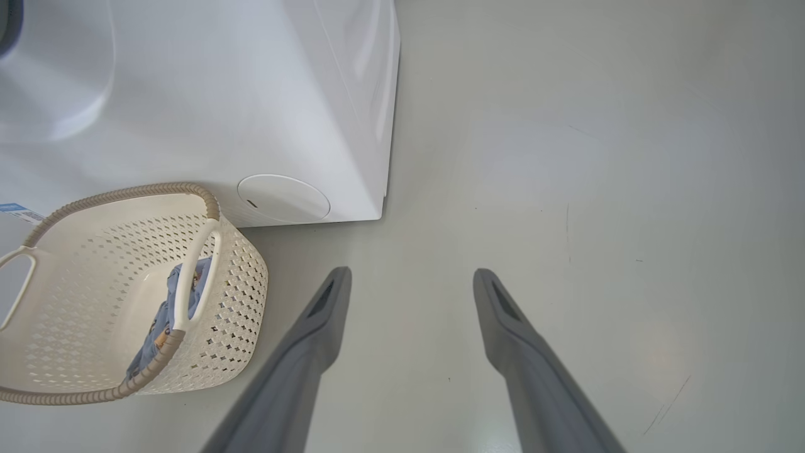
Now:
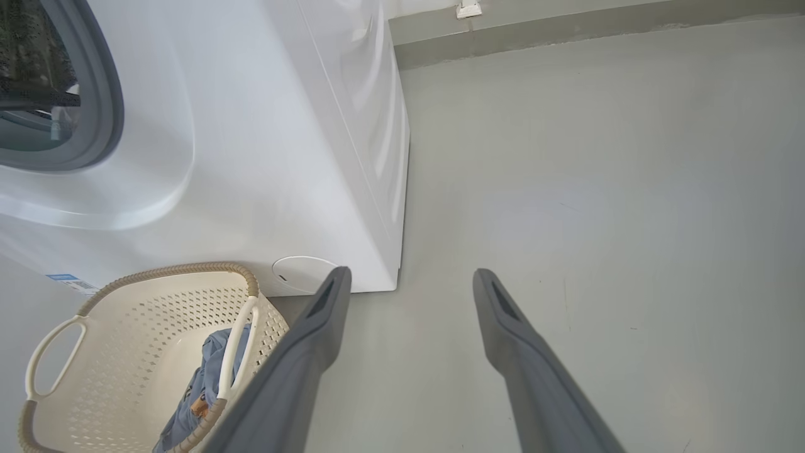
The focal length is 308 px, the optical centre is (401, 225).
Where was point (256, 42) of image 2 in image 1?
out of view
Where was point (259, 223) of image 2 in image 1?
[213, 130]
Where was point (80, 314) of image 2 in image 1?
[27, 245]
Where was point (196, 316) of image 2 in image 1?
[162, 248]
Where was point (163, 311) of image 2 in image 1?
[124, 243]
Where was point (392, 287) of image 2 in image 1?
[377, 216]
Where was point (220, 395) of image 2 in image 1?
[176, 326]
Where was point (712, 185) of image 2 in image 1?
[735, 112]
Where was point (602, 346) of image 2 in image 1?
[604, 278]
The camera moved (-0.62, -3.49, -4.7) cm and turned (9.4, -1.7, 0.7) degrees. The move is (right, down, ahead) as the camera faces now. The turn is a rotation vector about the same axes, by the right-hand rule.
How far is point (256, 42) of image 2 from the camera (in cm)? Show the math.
Match in image 1: out of view, so can't triangulate
Depth by eye ≈ 18.5 cm
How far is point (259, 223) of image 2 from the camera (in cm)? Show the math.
Match in image 1: (213, 130)
Lens distortion: small
Without the rotation = (213, 130) rotated by (-9.4, 1.7, -0.7) degrees = (231, 186)
Disparity in y = 186 - 223 = -37 px
Pixels from centre = 186 - 225 = -39 px
Depth = (focal length · move down - pixels from centre · move ahead) / disparity = (308 · (-3.49) - (-39) · (-4.7)) / (-37) = (-1074.92 - 183.3) / (-37) = -1258.22 / (-37) = 34.0 cm
